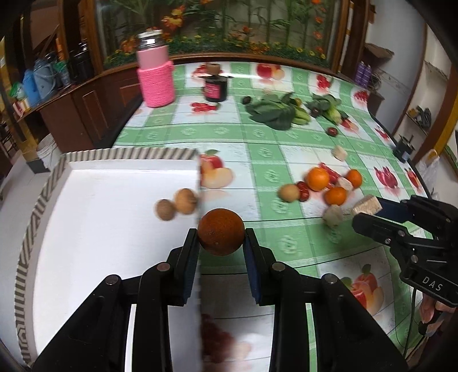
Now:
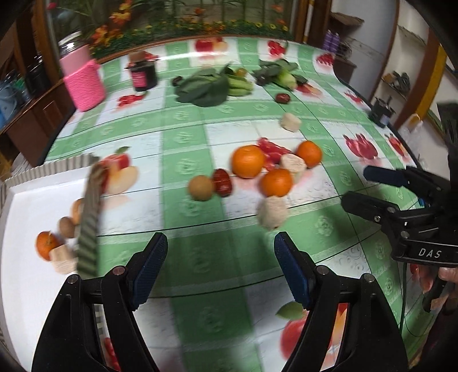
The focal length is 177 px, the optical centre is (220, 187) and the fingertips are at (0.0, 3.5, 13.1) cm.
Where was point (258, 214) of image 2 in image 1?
[324, 216]
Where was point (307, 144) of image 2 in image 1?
[354, 171]
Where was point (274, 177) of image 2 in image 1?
[337, 191]
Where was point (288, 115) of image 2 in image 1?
[339, 147]
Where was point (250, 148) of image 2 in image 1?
[321, 169]
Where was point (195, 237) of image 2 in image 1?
[285, 228]
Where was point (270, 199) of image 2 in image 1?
[334, 206]
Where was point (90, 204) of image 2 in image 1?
[198, 192]
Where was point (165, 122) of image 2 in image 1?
[246, 136]
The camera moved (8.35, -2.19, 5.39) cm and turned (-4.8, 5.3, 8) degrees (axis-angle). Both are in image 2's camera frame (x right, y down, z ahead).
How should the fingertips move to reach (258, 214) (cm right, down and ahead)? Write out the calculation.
In image 1: (324, 216)
Lens distortion: too large to triangulate
Depth ≈ 15.9 cm
Right of the camera = (x − centre x) × depth / focal length = (258 − 220) × 15.9 / 177 = 3.4 cm
Down from the camera = (y − centre y) × depth / focal length = (214 − 187) × 15.9 / 177 = 2.4 cm
From the fingertips = (right, down, depth) − fingertips = (3.4, 2.4, 15.9) − (0.0, 3.5, 13.1) = (3.4, -1.1, 2.8) cm
Between the fingers? no
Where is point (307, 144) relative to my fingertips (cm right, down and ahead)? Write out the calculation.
In image 1: (354, 171)
Lens distortion: too large to triangulate
Depth ≈ 17.4 cm
Right of the camera ≈ 9.6 cm
Down from the camera ≈ -4.7 cm
From the fingertips = (right, down, depth) − fingertips = (9.6, -4.7, 17.4) − (0.0, 3.5, 13.1) = (9.6, -8.2, 4.3) cm
Between the fingers? no
